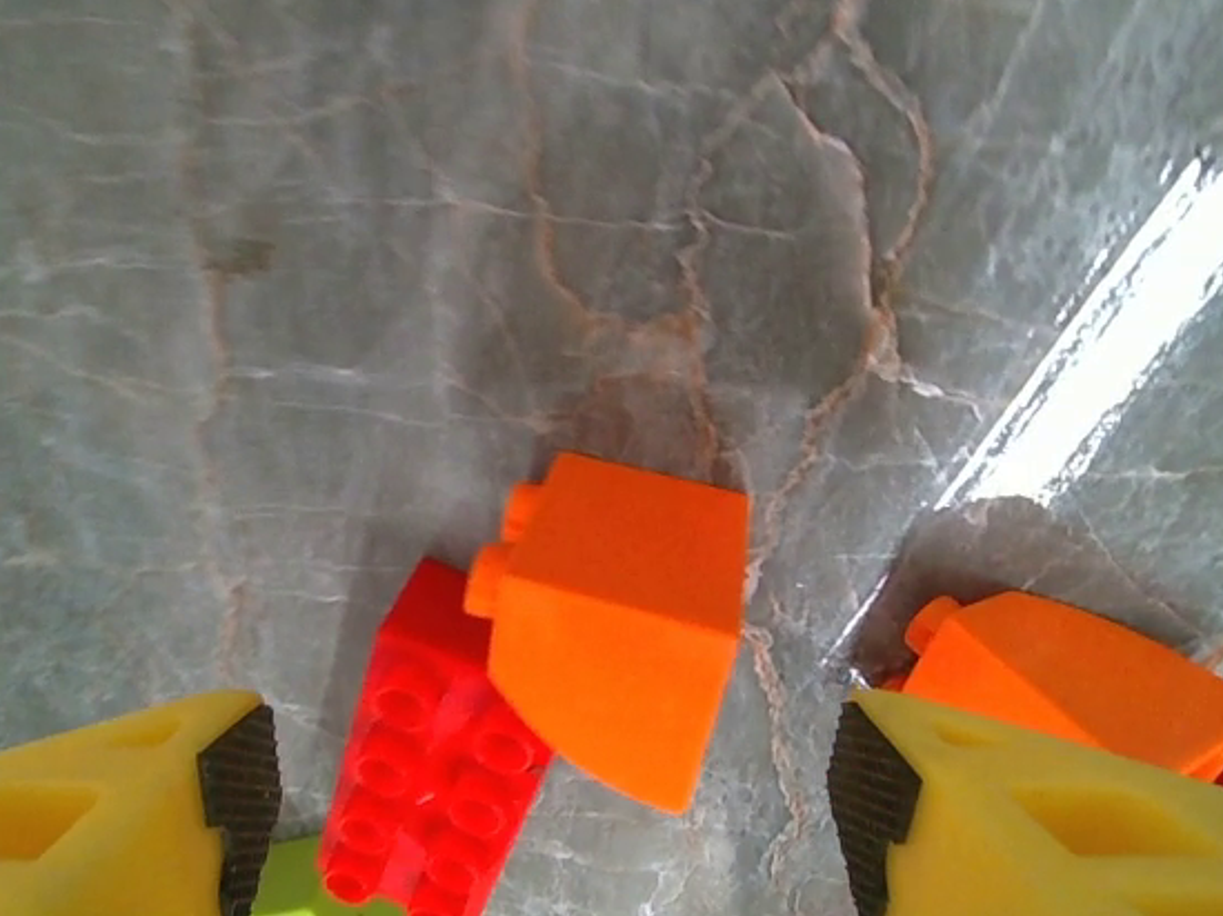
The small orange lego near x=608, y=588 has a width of 0.033 meters.
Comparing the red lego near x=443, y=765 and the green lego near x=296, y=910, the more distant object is the green lego.
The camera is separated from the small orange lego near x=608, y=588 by 0.103 meters.
